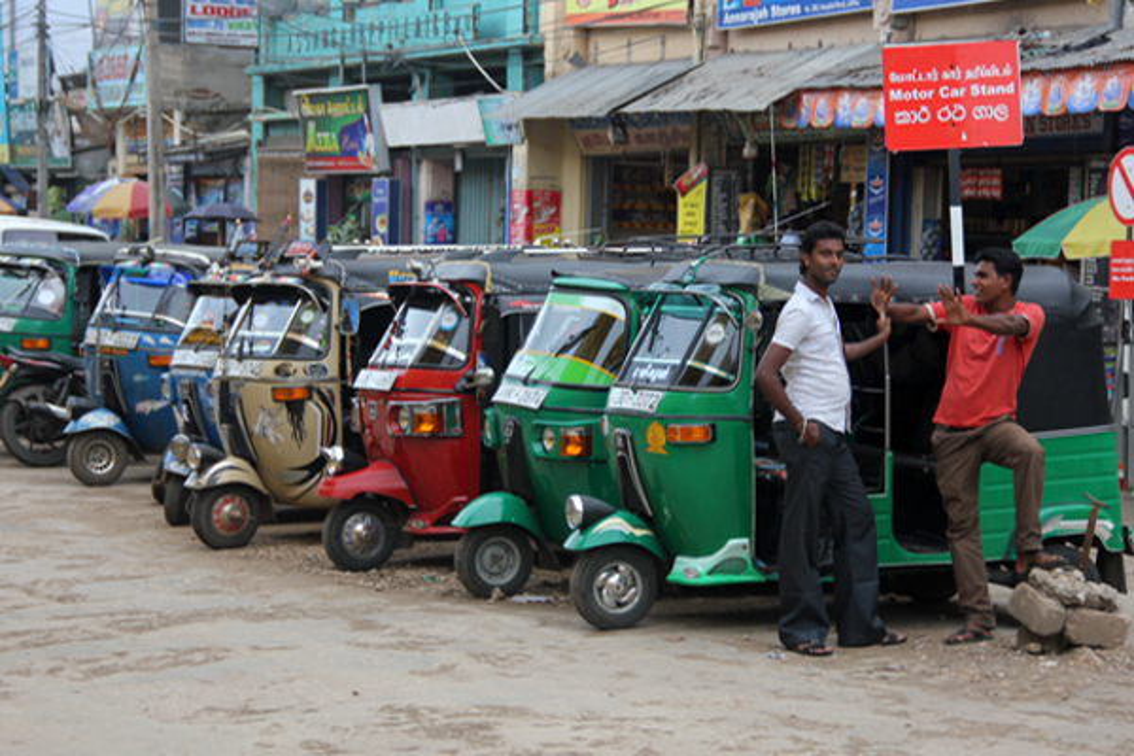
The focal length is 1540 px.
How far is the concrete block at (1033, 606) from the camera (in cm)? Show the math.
Endpoints: (1010, 596), (1063, 627)
Actual span: about 29.3 cm
Span in the image = sqrt((1063 - 1010)^2 + (627 - 596)^2) = 61 px
Depth = focal length * actual span / span in the image = 1540 * 29.3 / 61 = 739.7 cm
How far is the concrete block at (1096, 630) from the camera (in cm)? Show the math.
Endpoints: (1064, 624), (1128, 632)
Actual span: about 30.7 cm
Span in the image = sqrt((1128 - 1064)^2 + (632 - 624)^2) = 64 px
Depth = focal length * actual span / span in the image = 1540 * 30.7 / 64 = 738.7 cm
